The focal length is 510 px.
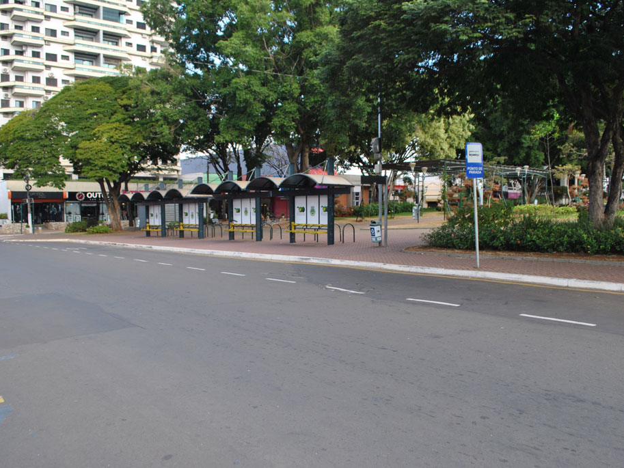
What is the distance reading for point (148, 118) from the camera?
1431 inches

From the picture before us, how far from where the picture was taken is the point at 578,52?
13.8m

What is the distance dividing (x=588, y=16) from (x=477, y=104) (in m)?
4.92

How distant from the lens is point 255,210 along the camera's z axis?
1002 inches

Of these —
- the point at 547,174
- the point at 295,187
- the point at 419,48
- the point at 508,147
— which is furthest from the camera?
the point at 508,147

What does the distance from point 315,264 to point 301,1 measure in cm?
1907

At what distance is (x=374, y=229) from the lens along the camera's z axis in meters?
19.4

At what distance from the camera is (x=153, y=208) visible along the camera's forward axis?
33524 millimetres

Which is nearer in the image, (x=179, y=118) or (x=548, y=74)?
(x=548, y=74)

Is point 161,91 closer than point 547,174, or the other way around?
point 161,91

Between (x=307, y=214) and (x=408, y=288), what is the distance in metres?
12.2

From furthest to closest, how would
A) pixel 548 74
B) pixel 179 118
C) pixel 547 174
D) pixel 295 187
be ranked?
pixel 547 174 > pixel 179 118 > pixel 295 187 > pixel 548 74

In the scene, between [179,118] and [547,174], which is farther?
[547,174]

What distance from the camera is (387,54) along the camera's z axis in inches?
545

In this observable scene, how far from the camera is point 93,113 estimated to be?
36.9 meters

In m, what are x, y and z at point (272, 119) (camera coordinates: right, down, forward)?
(-2.45, -7.09, 31.33)

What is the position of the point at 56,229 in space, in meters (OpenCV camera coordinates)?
(-25.75, -0.41, 50.86)

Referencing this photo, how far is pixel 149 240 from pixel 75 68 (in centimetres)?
4918

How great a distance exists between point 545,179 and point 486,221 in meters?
36.4

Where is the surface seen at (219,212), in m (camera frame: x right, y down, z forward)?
(-9.23, -2.10, 50.32)

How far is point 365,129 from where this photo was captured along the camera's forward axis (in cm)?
3624

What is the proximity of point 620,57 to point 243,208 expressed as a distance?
17641mm

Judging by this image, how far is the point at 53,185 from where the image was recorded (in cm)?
3800
